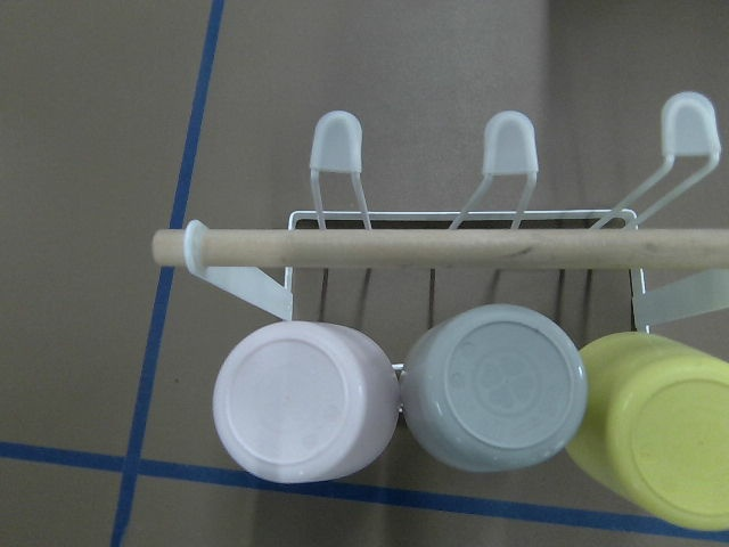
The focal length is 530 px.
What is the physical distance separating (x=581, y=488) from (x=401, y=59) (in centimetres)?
31.6

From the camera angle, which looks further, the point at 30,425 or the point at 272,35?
the point at 272,35

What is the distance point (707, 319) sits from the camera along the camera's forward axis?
1.099 feet

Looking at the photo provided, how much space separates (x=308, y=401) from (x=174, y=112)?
11.60 inches

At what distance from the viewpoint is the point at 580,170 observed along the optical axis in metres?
0.362

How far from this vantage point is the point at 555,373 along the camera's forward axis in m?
0.183

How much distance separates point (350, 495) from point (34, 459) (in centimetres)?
21.2

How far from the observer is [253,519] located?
0.332 m

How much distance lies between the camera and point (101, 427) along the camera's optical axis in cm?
35.1

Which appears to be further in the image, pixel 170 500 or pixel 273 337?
pixel 170 500

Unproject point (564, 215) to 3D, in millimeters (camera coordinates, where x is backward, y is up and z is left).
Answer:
(-354, 38, -133)

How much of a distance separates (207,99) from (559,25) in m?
0.267

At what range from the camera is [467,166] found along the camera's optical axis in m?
0.369

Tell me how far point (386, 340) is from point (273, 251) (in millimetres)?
175

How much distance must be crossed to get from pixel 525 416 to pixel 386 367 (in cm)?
7.5

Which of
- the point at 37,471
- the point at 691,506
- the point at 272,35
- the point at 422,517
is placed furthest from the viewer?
the point at 272,35

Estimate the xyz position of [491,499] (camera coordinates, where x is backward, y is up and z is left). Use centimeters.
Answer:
(-32.3, -14.0, -7.7)

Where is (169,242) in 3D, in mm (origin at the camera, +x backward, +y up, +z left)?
(-188, 11, 70)

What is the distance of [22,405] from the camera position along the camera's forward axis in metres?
0.358

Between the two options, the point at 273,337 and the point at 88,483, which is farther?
the point at 88,483

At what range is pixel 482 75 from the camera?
15.08 inches

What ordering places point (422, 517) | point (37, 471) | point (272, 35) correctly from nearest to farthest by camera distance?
point (422, 517)
point (37, 471)
point (272, 35)

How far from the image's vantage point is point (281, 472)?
18.5 centimetres
